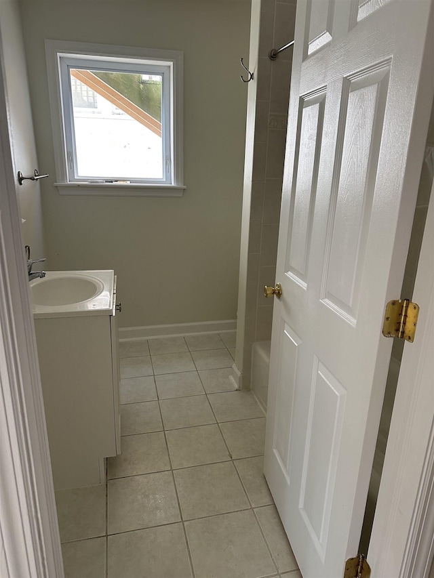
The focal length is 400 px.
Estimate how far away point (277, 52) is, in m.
2.100
